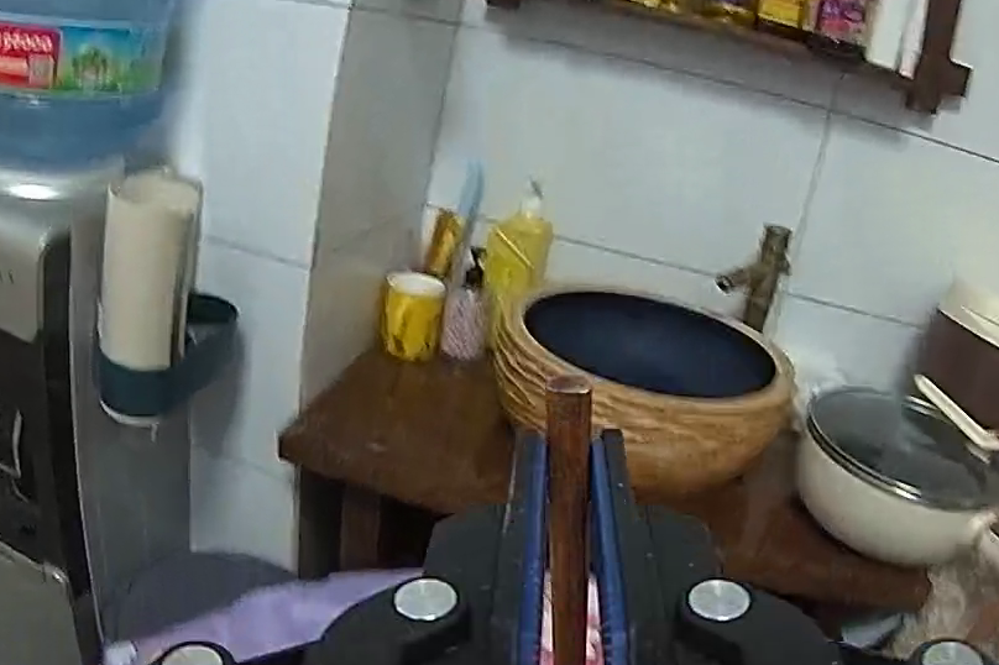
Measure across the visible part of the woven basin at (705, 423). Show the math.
Physical size ≈ 35.1 cm
Edge pixels: (494, 344), (776, 435)
Size in pixels = sqrt((776 - 494)^2 + (435 - 344)^2) = 296 px
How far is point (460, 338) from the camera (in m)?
1.116
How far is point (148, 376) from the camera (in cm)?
67.1
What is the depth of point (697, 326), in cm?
110.3
